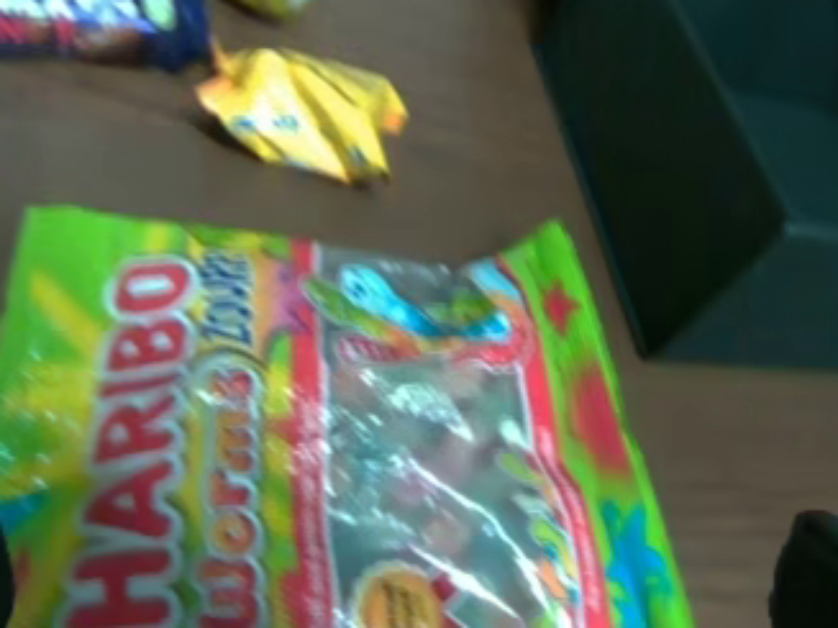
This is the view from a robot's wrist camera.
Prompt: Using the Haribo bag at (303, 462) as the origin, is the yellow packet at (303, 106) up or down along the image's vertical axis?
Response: up

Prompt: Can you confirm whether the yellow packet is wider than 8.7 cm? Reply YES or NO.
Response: NO

